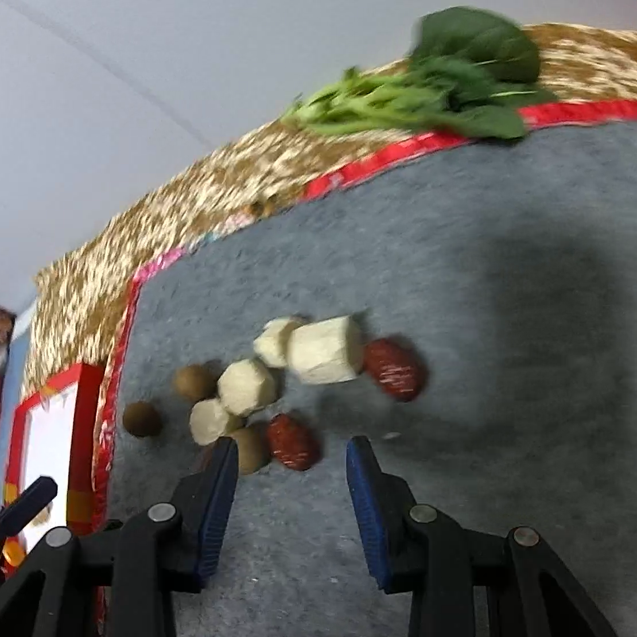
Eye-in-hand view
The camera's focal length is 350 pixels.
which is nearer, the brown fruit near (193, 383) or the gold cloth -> The brown fruit
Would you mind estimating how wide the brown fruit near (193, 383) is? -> 0.022m
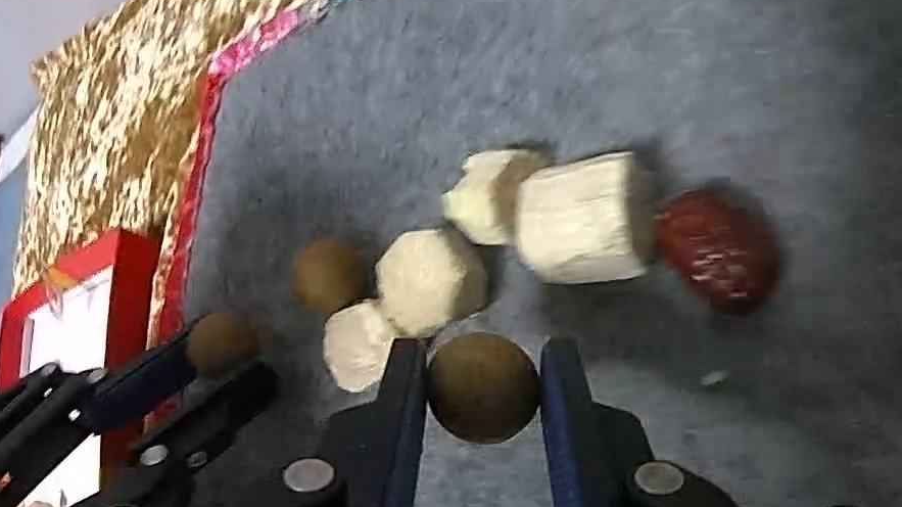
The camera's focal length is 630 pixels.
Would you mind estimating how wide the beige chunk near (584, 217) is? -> 0.029m
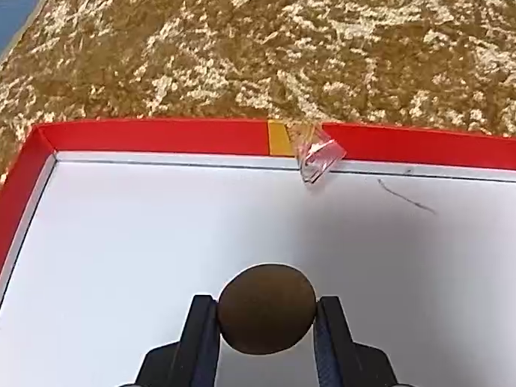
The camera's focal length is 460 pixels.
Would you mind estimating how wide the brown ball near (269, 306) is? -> 0.025m
